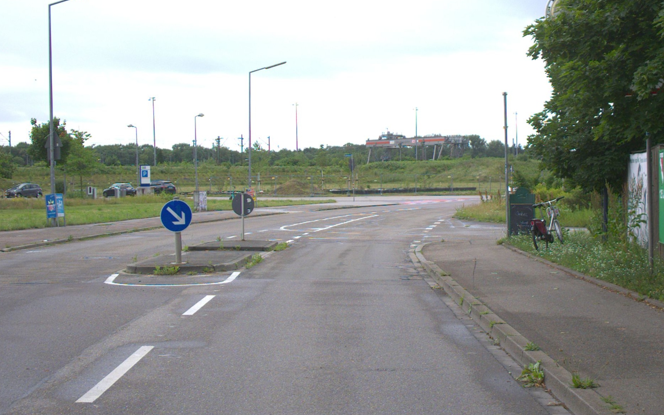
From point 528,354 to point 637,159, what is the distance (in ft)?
42.6

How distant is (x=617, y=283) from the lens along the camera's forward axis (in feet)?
54.7

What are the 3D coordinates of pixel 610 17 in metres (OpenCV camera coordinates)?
(3.41, -2.31, 15.03)

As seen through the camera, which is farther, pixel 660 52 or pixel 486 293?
pixel 486 293

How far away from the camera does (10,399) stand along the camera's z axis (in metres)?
8.91

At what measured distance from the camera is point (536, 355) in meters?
10.5

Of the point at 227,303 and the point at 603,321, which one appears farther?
the point at 227,303

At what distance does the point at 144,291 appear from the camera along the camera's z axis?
18.6 m

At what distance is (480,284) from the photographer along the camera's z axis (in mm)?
18369

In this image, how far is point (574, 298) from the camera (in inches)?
616

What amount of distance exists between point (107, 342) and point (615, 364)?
16.6ft

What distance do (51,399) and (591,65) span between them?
29.5 feet

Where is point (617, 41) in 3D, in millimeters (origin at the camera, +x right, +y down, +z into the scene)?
(3497, -2020, 15044)

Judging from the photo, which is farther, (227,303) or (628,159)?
(628,159)

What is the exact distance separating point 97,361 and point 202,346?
4.52ft

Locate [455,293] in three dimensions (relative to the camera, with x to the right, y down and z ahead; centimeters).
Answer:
(183, 126, 1815)

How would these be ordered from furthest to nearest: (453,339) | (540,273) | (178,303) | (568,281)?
1. (540,273)
2. (568,281)
3. (178,303)
4. (453,339)

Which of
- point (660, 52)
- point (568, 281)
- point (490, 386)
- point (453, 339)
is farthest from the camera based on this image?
point (568, 281)

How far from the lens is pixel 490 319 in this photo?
13.7 m

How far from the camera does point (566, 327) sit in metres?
12.5

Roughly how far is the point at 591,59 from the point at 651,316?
142 inches

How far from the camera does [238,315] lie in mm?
14989

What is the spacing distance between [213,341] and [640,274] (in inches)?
269
